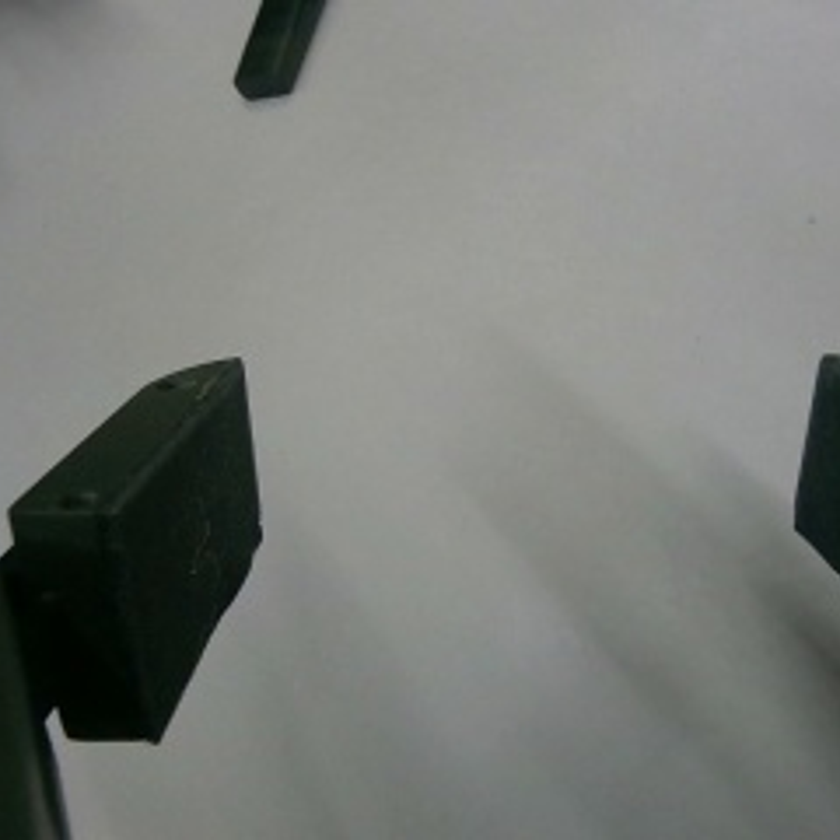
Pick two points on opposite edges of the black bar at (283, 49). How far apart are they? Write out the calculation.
Real span ~ 1.8 cm
Edges: (251, 38), (307, 58)
Span in pixels = sqrt((307 - 251)**2 + (58 - 38)**2) = 59 px
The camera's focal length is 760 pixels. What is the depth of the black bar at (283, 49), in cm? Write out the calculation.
Depth = focal length * real span / span in pixels = 760 * 1.8 / 59 = 23.2 cm
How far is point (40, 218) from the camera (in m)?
0.230
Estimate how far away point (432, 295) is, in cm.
16.4
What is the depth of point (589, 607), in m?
0.123
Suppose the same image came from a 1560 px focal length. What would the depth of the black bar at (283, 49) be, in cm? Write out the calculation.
Depth = focal length * real span / span in pixels = 1560 * 1.8 / 59 = 47.6 cm
